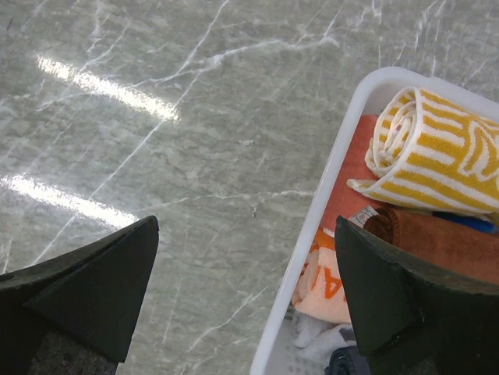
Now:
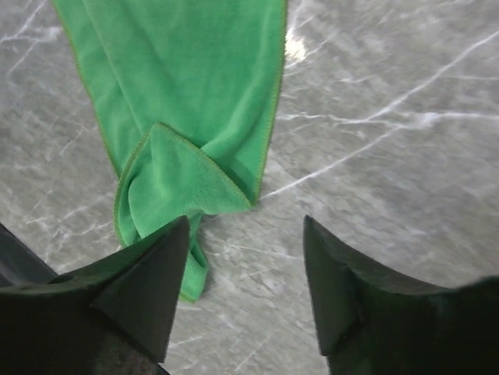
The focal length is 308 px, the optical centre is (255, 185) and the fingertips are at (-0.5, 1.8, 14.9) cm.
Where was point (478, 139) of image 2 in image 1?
[254, 62]
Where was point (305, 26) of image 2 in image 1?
[106, 22]
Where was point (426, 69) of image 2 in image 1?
[201, 27]
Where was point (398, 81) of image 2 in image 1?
[186, 41]
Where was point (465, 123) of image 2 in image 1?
[240, 55]
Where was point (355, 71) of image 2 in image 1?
[154, 43]
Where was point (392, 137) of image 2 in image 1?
[199, 79]
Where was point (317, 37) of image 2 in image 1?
[119, 28]
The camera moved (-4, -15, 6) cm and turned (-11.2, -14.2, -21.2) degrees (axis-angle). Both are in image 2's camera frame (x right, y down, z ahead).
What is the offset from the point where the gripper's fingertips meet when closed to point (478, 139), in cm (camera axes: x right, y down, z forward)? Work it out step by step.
Match in image 1: (254, 62)
Lens distortion: small
Without the rotation = (254, 62) rotated by (11.2, 14.2, 21.2) degrees = (400, 2)
Disparity in y = 2 - 139 = -137 px
Pixels from centre = 2 - 185 = -183 px
Depth = (focal length · move down - pixels from centre · move ahead) / disparity = (308 · (-15) - (-183) · 6) / (-137) = (-4620 - (-1098)) / (-137) = -3522 / (-137) = 25.7 cm
Right of the camera ≈ 18.9 cm
Down from the camera ≈ -3.9 cm
From the fingertips = (right, down, depth) - fingertips = (18.9, -3.9, 25.7) - (-0.5, 1.8, 14.9) = (19.4, -5.7, 10.8) cm
Between the fingers? no
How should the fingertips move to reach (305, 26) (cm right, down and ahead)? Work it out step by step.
Match in image 1: (106, 22)
Lens distortion: small
Without the rotation = (106, 22) rotated by (11.2, 14.2, 21.2) degrees = (259, -84)
Disparity in y = -84 - 26 = -110 px
Pixels from centre = -84 - 185 = -269 px
Depth = (focal length · move down - pixels from centre · move ahead) / disparity = (308 · (-15) - (-269) · 6) / (-110) = (-4620 - (-1614)) / (-110) = -3006 / (-110) = 27.3 cm
Right of the camera ≈ 4.5 cm
Down from the camera ≈ -14.2 cm
From the fingertips = (right, down, depth) - fingertips = (4.5, -14.2, 27.3) - (-0.5, 1.8, 14.9) = (5.0, -16.0, 12.4) cm
Between the fingers? no
